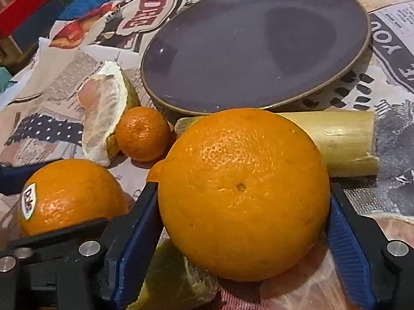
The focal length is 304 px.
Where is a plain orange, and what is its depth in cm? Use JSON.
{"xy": [245, 195], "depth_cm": 8.6}
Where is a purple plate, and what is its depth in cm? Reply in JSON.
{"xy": [257, 46], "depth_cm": 25.2}
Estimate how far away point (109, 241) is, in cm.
7.8
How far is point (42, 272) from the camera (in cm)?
6.3
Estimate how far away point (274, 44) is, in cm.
24.8
